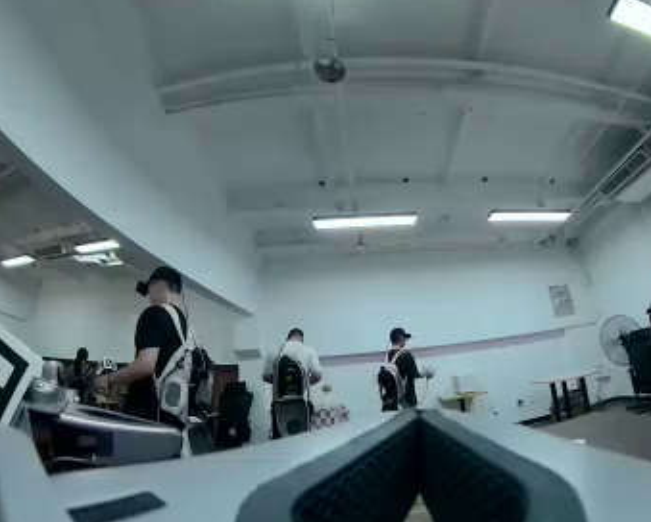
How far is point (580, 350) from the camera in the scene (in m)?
3.154

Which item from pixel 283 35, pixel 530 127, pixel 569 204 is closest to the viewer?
pixel 283 35

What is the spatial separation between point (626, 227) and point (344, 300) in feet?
14.017

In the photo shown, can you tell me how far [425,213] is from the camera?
12.492 feet

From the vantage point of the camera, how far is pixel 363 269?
4343 mm

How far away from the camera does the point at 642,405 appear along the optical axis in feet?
6.351

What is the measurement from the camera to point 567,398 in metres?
2.551

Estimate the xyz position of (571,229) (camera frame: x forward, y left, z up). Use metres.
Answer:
(3.402, -3.729, 0.528)

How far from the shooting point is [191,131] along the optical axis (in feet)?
9.442

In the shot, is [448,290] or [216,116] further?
[448,290]

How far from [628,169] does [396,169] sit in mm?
2726

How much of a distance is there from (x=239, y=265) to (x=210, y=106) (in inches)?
80.21

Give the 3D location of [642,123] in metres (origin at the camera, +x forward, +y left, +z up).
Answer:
(1.658, -3.114, 1.527)

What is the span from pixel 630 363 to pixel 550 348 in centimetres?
132.3

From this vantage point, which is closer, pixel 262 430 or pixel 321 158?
pixel 321 158

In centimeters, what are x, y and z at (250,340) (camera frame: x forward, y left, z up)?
(416.8, 107.2, -109.4)

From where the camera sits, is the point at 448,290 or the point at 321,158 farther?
the point at 448,290

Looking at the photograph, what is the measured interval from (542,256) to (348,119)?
3.693 meters

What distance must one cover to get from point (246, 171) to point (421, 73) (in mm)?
2179

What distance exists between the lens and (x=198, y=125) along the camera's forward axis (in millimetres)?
2791

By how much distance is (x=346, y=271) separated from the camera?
172.84 inches

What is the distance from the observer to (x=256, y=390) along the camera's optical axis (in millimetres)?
3972

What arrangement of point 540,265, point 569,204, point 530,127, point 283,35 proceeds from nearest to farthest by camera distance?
point 283,35
point 530,127
point 569,204
point 540,265
